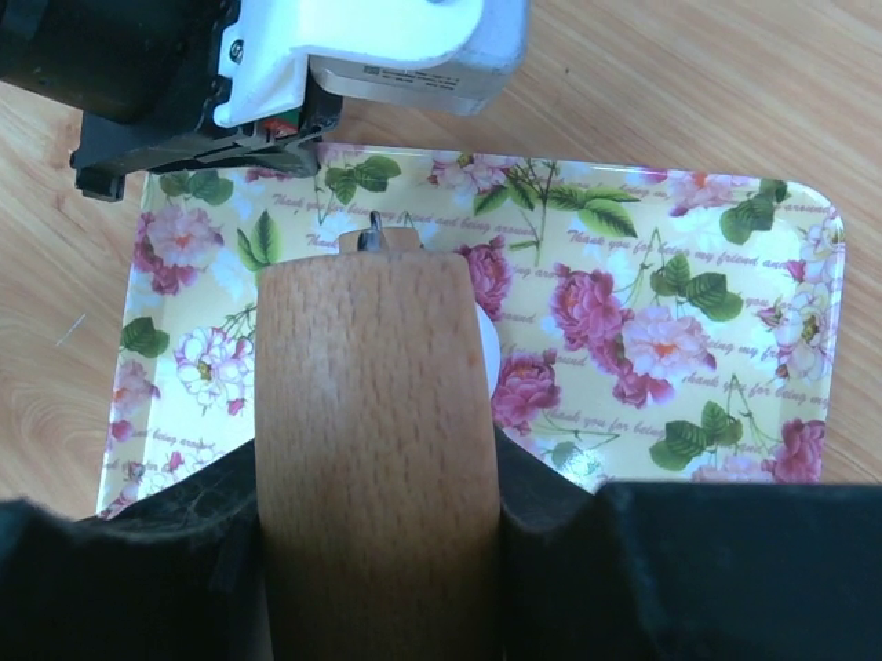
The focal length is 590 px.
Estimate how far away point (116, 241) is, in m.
0.294
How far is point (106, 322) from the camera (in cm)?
29.2
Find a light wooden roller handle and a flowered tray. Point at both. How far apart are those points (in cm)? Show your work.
Light wooden roller handle: at (374, 446), depth ~ 7.4 cm
Flowered tray: at (658, 276), depth ~ 24.5 cm
Offset across the image ~ 11.1 cm
Depth offset = 24.5 - 7.4 = 17.1 cm
Distance = sqrt(offset across the image**2 + depth offset**2) = sqrt(11.1**2 + 17.1**2) = 20.4 cm
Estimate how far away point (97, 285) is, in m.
0.294
